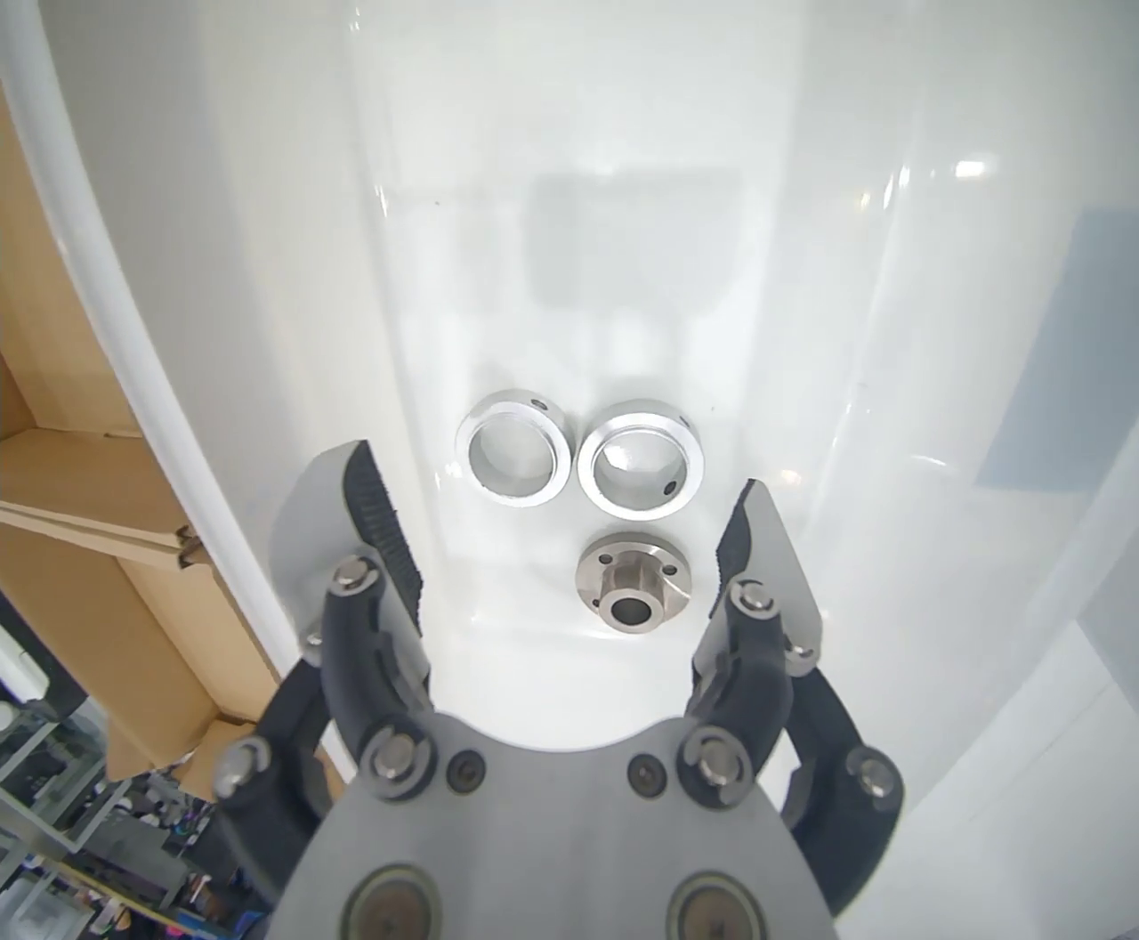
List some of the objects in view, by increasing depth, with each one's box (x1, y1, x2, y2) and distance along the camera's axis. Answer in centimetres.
- silver metal ring: [578, 400, 704, 521]; 18.0 cm
- silver metal ring: [456, 389, 574, 507]; 18.6 cm

